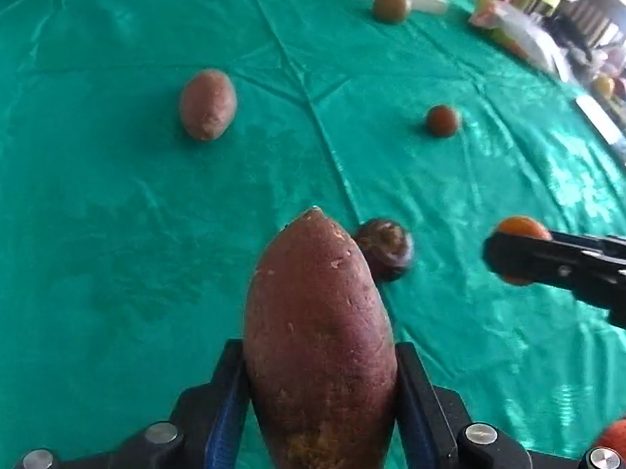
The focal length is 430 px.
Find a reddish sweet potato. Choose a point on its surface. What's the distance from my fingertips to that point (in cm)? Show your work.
Where the fingertips would meet: pixel (317, 354), depth ~ 13.1 cm
Reddish sweet potato: pixel (317, 332), depth ~ 9.9 cm
Forward = object depth - fingertip depth = 9.9 - 13.1 = -3.2 cm
Right of the fingertips ~ 0.0 cm
Down from the fingertips ~ -1.4 cm
Distance = sqrt(forward**2 + right**2 + down**2) = sqrt((-3.2)**2 + 0.0**2 + (-1.4)**2) = 3.5 cm
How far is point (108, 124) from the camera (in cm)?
27.0
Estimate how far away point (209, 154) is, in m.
0.283
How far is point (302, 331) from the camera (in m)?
0.099
